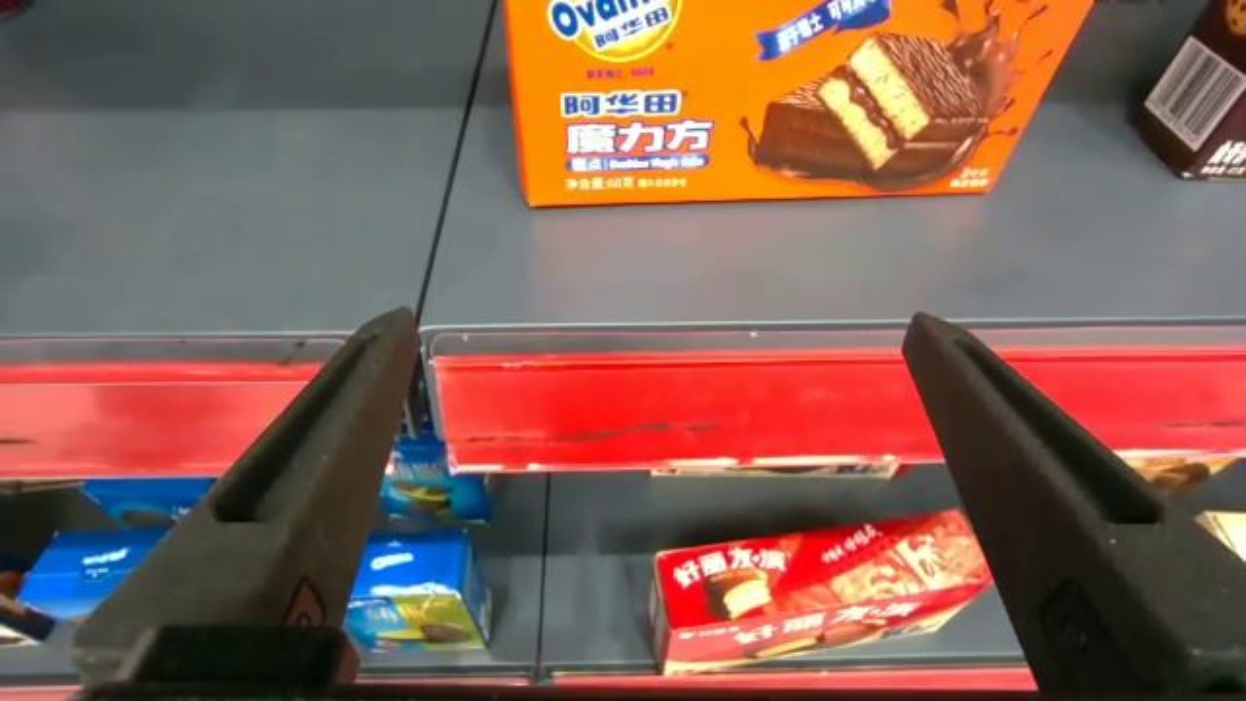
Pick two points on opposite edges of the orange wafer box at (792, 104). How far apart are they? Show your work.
Actual span ~ 17.7 cm
Edge pixels: (514, 104), (1038, 104)
Span in pixels = 1038 - 514 = 524 px
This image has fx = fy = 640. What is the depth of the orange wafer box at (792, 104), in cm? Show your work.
Depth = focal length * actual span / span in pixels = 640 * 17.7 / 524 = 21.6 cm
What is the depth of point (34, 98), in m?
0.29
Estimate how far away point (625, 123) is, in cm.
21.6
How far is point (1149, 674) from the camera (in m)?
0.07
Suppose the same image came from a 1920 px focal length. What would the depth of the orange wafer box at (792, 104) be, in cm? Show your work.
Depth = focal length * actual span / span in pixels = 1920 * 17.7 / 524 = 64.9 cm
